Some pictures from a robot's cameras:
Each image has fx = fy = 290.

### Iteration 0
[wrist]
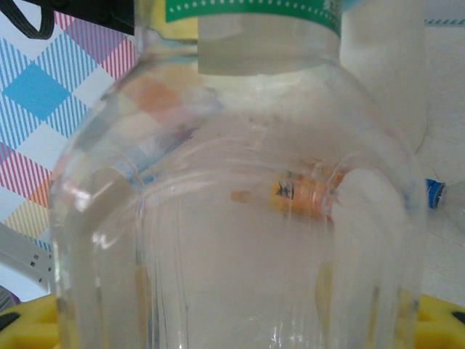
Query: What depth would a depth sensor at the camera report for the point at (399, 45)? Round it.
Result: about 10 in
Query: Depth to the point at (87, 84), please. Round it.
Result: about 25 in
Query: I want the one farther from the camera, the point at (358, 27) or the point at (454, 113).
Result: the point at (454, 113)
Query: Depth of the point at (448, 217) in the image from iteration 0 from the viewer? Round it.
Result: about 12 in
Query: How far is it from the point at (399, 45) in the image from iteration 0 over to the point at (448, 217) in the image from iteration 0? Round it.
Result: about 8 in

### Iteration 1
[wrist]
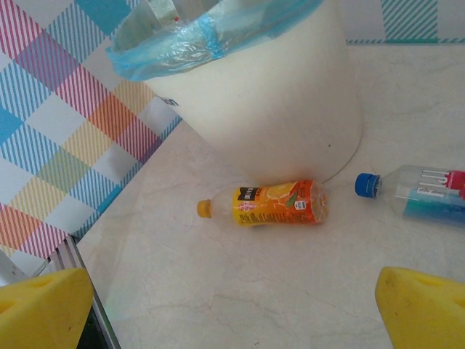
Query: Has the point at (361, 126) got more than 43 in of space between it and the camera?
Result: no
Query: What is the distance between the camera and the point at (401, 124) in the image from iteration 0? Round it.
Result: about 13 in

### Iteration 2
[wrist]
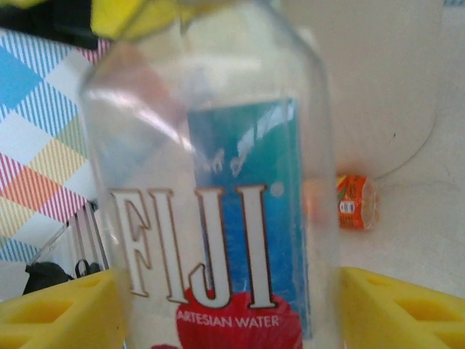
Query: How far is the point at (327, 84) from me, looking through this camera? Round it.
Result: about 9 in
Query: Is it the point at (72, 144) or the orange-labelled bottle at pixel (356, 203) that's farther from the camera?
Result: the point at (72, 144)
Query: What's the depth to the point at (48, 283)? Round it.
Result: about 16 in
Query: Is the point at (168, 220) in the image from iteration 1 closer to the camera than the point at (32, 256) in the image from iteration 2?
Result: yes

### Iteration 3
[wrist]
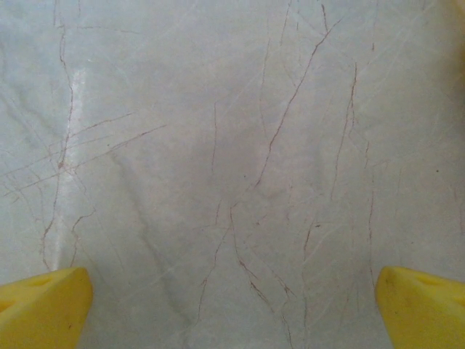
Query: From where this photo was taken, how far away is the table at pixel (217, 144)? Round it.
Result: about 4 in
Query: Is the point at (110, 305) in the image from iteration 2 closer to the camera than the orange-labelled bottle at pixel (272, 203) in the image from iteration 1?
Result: yes
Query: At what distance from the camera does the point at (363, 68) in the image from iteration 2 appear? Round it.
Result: about 9 in
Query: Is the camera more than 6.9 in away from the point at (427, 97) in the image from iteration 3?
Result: no
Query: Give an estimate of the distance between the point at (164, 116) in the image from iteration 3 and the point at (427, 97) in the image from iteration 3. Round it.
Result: about 4 in
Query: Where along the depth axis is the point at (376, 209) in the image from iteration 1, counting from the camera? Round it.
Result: about 15 in
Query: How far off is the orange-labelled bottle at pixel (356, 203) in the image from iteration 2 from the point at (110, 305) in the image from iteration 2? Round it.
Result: about 10 in
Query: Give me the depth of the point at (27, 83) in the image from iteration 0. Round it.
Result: about 23 in
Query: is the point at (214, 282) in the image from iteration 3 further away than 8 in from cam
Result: no
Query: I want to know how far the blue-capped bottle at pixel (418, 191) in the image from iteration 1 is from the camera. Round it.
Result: about 12 in
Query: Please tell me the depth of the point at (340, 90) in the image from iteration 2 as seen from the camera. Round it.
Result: about 9 in
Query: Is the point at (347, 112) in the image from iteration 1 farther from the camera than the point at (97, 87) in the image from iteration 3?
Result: yes
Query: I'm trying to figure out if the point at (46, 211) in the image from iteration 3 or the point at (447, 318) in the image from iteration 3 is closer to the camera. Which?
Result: the point at (447, 318) in the image from iteration 3
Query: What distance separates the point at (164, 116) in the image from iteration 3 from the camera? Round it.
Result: about 4 in
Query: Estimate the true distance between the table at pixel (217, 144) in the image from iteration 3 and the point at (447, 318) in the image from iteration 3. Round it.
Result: about 3 in
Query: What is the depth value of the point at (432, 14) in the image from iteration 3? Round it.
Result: about 4 in
